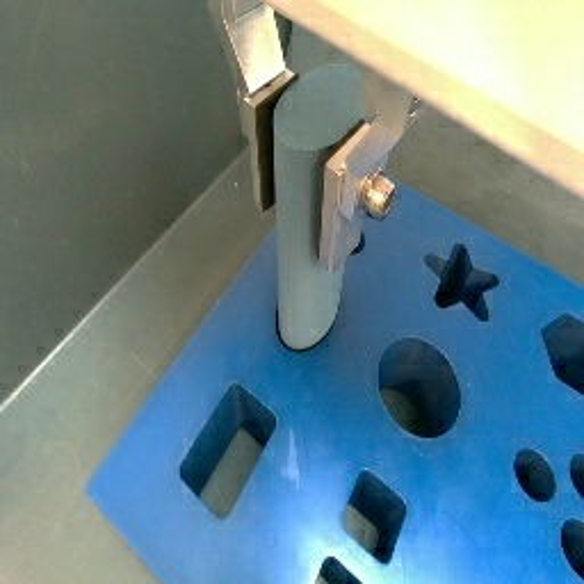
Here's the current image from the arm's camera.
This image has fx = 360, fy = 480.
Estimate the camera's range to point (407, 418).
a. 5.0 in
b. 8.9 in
b.
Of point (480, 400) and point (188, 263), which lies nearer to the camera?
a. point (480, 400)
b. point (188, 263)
a.
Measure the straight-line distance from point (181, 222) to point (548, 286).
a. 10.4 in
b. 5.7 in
a.
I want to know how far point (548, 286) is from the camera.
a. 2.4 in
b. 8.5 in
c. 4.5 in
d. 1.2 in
b.
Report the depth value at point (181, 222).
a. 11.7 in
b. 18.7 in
a.
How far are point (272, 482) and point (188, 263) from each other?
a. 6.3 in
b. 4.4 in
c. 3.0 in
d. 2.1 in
a.
